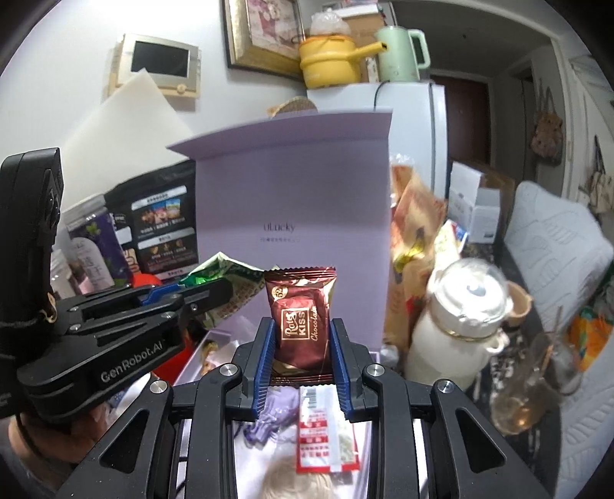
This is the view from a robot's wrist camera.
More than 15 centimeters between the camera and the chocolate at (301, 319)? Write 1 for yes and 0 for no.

0

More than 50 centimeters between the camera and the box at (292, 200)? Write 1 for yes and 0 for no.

0

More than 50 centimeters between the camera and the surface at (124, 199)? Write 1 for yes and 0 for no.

0

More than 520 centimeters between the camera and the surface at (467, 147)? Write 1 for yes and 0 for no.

0

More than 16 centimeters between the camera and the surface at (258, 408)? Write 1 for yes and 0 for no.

0

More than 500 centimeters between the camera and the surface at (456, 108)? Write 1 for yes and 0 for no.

0

